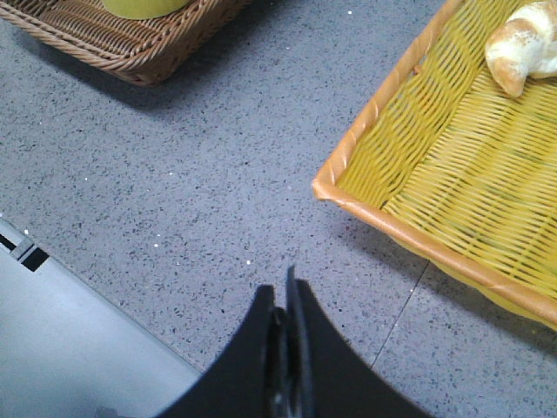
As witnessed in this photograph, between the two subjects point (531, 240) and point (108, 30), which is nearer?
point (531, 240)

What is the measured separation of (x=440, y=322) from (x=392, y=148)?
0.123 meters

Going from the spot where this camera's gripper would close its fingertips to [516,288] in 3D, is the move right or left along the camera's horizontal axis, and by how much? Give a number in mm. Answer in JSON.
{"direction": "right", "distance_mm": 118}

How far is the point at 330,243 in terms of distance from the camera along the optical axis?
320 mm

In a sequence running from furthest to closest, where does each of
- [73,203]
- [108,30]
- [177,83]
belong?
[108,30] > [177,83] > [73,203]

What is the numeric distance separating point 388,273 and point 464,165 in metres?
0.107

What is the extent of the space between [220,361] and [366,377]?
0.084 feet

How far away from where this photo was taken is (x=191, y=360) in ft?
0.928

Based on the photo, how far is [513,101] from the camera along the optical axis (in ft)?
1.211

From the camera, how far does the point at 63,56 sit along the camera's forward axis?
45.4 cm

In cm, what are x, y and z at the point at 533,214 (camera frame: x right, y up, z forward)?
(18.5, -1.1, 30.9)

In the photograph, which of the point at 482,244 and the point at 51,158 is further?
the point at 51,158

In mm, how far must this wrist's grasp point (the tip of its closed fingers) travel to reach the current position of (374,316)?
190

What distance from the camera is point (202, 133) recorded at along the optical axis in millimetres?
385

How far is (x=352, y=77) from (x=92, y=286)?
0.951 ft

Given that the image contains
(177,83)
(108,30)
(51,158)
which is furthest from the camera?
(108,30)

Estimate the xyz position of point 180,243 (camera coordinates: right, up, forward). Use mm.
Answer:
(-73, -34, 329)

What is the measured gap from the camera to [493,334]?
0.913 ft

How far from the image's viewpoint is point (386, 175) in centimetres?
30.7

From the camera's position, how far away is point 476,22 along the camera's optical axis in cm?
37.4

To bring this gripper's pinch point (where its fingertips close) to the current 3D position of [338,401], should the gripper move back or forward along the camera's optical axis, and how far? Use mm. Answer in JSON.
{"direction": "back", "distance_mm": 52}

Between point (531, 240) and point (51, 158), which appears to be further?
point (51, 158)

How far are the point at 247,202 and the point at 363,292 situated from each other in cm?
11.4

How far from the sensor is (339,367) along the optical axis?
74mm

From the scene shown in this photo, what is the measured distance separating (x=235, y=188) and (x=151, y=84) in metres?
0.143

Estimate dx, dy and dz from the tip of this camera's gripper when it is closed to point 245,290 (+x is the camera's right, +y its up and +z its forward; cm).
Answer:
(-2.4, -3.3, 18.9)

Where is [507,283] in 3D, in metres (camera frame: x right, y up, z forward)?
(0.117, -0.043, 0.219)
